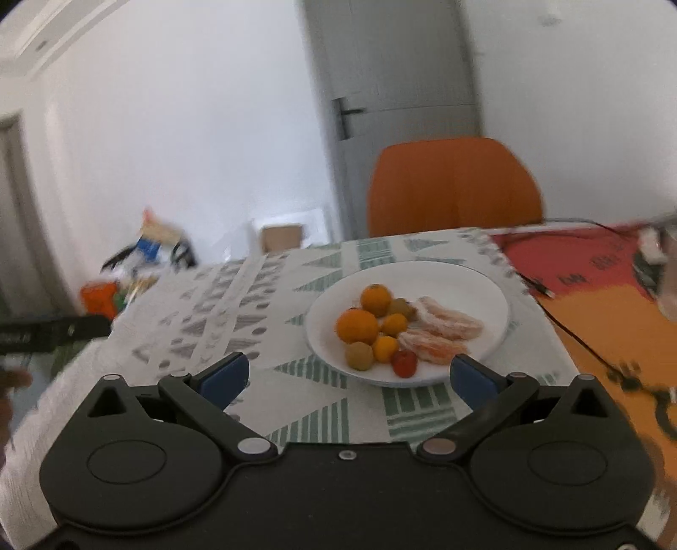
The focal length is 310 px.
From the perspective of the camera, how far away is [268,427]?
9.76 inches

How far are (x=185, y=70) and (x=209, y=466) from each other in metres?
2.124

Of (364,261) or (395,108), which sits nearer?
(364,261)

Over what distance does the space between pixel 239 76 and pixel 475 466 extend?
6.420 feet

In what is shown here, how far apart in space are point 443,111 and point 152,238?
6.267ft

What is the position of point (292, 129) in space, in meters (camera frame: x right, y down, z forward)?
(-0.307, -0.838, 1.600)

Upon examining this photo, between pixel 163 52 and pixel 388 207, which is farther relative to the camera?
pixel 163 52

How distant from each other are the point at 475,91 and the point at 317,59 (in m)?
0.894

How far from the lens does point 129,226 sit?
1.878 metres

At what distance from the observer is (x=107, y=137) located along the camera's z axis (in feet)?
5.172

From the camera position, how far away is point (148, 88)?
1451 millimetres

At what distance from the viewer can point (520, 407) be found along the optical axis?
0.068 metres

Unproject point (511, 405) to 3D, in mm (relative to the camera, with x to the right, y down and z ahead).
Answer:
(42, 32, 69)

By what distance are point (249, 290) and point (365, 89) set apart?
4.811ft

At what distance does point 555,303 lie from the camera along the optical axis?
32.9cm

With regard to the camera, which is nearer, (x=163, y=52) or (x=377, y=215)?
(x=377, y=215)

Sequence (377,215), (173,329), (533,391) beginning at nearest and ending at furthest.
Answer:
(533,391), (173,329), (377,215)

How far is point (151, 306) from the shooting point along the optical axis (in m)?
0.511

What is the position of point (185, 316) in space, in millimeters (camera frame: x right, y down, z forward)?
(-254, 56, 445)

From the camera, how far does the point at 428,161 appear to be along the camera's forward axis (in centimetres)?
79.4

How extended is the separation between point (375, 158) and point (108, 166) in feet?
6.124

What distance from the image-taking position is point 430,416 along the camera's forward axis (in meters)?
0.232

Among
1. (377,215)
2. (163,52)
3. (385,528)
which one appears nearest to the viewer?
(385,528)
